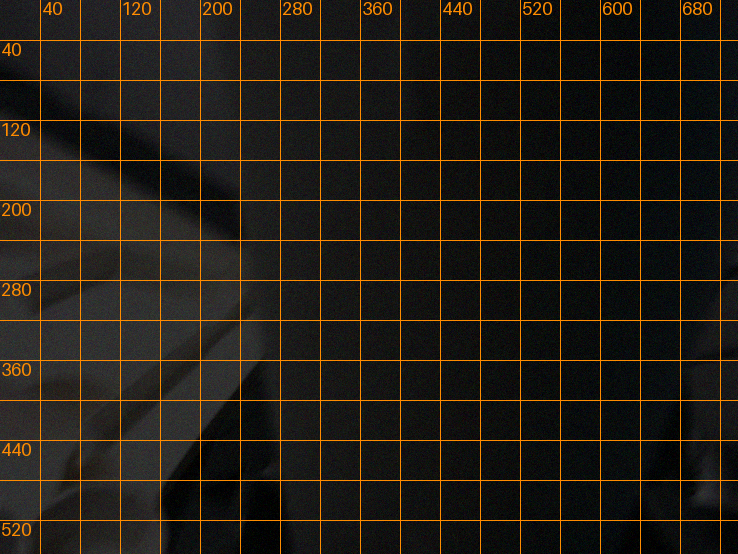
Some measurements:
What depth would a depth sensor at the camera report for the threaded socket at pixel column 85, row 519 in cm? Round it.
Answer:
24
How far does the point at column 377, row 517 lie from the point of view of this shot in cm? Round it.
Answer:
6
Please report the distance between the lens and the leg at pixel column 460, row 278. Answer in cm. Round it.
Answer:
5
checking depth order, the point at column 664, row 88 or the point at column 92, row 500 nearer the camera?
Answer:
point at column 664, row 88
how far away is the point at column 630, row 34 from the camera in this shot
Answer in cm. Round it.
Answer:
4
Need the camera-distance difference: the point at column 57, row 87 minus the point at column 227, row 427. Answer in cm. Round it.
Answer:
78
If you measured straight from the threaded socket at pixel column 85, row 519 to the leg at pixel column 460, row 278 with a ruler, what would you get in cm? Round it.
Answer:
27
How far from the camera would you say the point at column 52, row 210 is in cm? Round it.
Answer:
48
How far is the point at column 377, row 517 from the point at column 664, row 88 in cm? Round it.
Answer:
6
